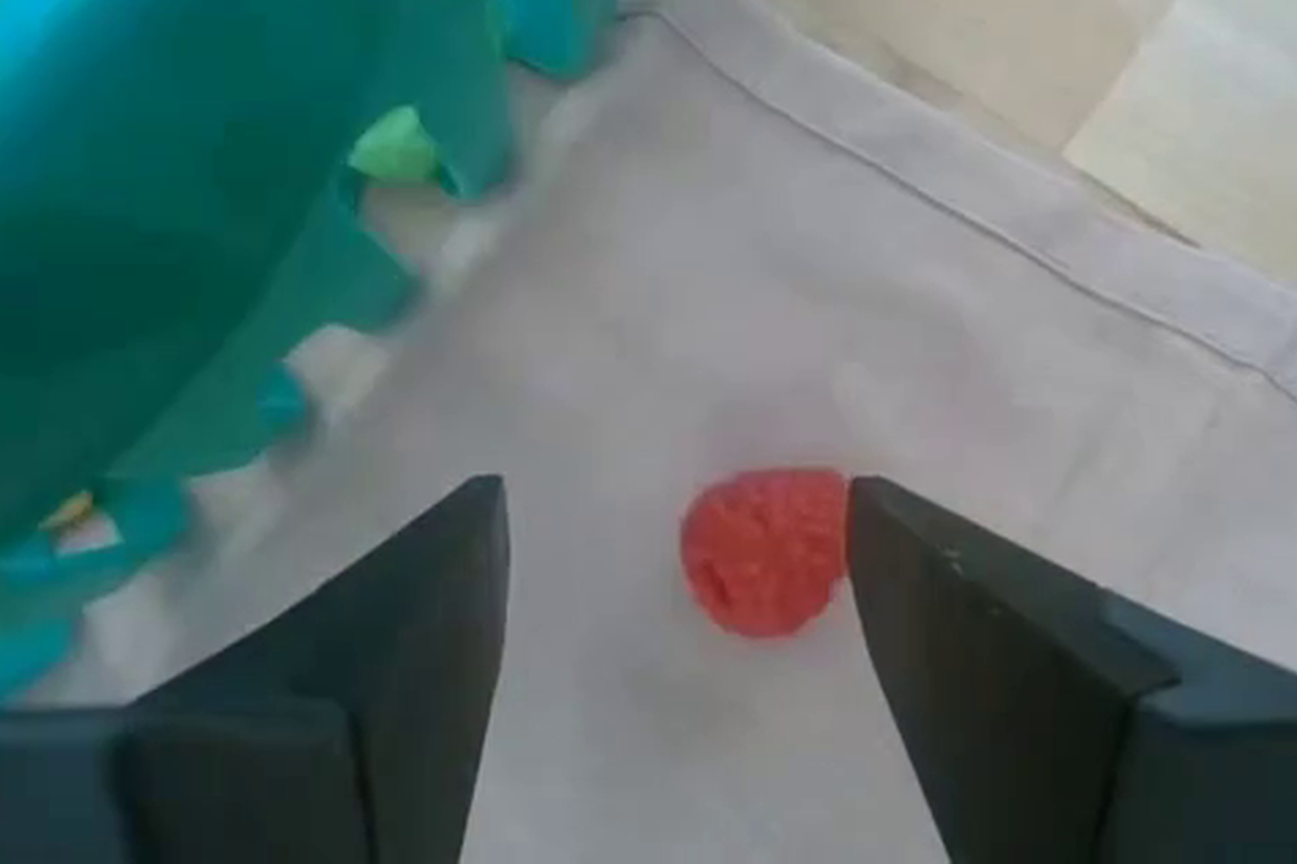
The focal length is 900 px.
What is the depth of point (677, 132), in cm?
15.3
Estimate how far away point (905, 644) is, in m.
0.094
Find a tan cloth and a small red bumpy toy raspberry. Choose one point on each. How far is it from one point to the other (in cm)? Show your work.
Tan cloth: at (998, 292), depth ≈ 14.2 cm
Small red bumpy toy raspberry: at (767, 551), depth ≈ 13.9 cm
Offset in the image plane ≈ 5.5 cm
Depth offset = 14.2 - 13.9 = 0.3 cm
Distance = √(offset in the image plane² + depth offset²) = √(5.5² + 0.3²) = 5.5 cm
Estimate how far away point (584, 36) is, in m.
0.146
